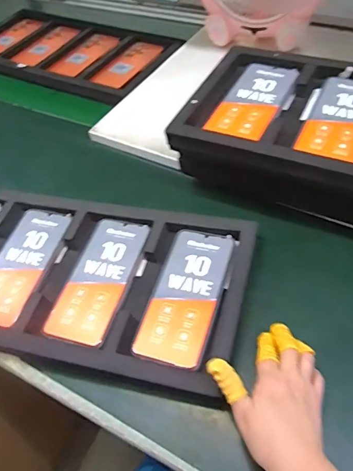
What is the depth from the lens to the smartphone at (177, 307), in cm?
46.3
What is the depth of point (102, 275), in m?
0.485
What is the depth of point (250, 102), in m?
0.527
